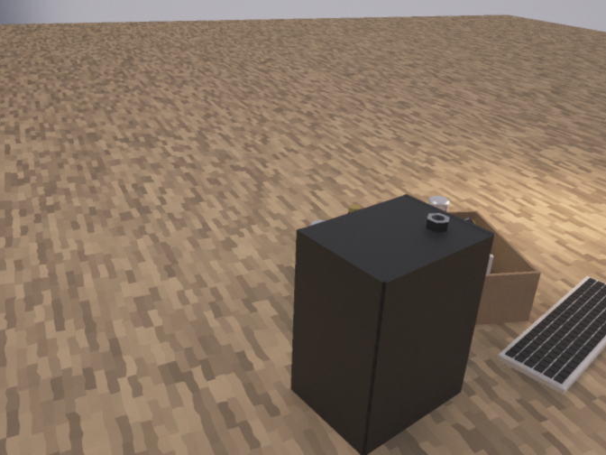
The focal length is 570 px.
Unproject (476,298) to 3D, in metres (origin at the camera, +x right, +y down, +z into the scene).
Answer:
(0.279, 0.114, 0.916)

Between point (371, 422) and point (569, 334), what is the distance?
0.534 meters

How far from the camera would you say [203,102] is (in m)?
2.705

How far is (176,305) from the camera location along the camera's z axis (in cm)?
121.9

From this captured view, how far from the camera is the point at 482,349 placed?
3.689ft

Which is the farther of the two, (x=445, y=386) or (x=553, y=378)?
(x=553, y=378)

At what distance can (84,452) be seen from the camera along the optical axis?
0.867 meters

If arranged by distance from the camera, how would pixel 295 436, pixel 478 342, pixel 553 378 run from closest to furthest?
pixel 295 436, pixel 553 378, pixel 478 342

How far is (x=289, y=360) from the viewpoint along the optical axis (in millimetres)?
1074

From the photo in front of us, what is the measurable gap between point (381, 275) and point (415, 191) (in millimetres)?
1117

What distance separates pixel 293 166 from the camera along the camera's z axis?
1.989 meters

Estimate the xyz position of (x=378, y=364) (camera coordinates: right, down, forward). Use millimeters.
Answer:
(106, 192, 803)

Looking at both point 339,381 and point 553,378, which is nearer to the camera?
point 339,381

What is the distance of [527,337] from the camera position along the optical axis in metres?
1.138

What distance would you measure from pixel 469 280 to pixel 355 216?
0.661 feet

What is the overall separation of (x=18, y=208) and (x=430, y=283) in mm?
1275

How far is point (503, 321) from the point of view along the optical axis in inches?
47.50

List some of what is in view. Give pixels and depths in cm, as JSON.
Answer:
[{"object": "keyboard", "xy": [571, 333], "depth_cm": 115.5}, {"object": "nut", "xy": [437, 222], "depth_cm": 86.6}]
